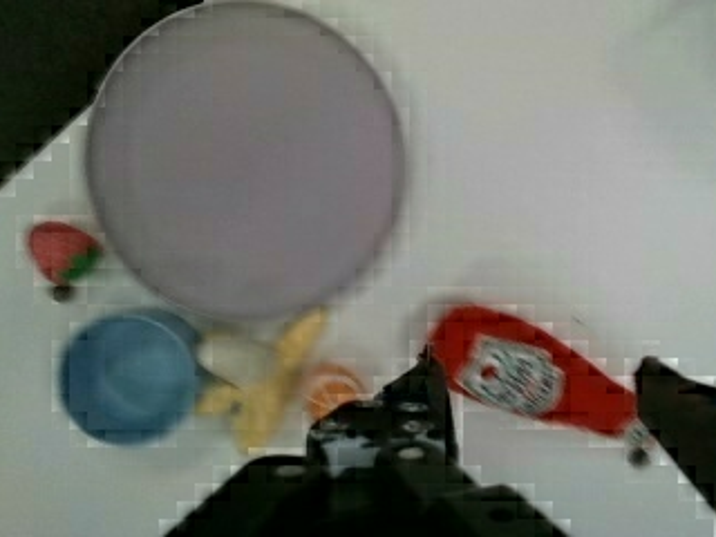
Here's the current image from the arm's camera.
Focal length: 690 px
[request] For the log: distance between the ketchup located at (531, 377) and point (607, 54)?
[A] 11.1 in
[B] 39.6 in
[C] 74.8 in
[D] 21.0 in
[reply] A
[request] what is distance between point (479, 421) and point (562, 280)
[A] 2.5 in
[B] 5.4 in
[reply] B
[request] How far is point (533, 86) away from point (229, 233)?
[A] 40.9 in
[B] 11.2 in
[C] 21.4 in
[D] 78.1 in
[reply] B
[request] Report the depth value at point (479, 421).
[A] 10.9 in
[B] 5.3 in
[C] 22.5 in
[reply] C
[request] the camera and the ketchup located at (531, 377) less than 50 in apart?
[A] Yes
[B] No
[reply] A
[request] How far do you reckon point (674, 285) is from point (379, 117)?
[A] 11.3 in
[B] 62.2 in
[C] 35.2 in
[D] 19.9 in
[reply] A
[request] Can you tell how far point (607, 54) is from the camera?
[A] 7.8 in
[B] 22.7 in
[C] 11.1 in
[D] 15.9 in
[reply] B
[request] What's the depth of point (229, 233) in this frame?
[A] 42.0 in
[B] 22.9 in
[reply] B
